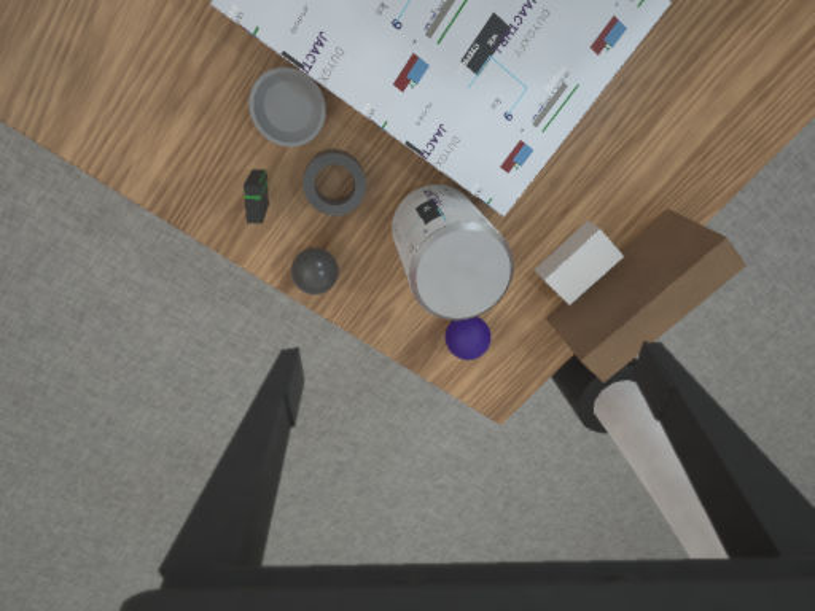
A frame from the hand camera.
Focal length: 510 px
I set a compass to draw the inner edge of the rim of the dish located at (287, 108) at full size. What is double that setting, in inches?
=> 2
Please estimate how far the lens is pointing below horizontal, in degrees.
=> 62
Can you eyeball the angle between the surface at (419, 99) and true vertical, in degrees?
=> 90
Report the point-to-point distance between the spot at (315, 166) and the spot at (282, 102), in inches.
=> 2
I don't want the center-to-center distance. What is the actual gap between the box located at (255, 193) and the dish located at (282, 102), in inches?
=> 1
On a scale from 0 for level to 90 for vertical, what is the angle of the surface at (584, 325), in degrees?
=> 90
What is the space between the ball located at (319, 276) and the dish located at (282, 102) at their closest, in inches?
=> 3
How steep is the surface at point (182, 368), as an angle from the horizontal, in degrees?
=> 0
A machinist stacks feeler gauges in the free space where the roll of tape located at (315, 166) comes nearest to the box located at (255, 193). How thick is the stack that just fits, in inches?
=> 1
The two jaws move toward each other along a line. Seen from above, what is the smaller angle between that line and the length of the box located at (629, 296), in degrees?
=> 44
